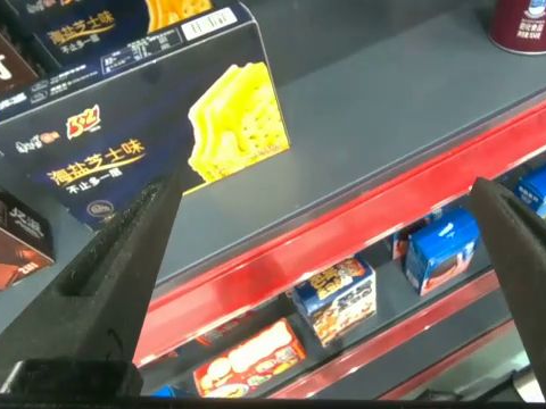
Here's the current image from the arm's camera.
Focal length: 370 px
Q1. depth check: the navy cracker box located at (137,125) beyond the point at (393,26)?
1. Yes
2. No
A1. 2

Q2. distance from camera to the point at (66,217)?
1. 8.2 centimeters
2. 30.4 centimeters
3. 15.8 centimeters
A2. 2

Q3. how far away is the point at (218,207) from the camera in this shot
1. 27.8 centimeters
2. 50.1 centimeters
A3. 1

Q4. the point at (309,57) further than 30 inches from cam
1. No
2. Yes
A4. 1

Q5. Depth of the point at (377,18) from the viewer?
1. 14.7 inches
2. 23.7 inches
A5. 1

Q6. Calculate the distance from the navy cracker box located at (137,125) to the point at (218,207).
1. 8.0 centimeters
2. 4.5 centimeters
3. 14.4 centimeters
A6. 1

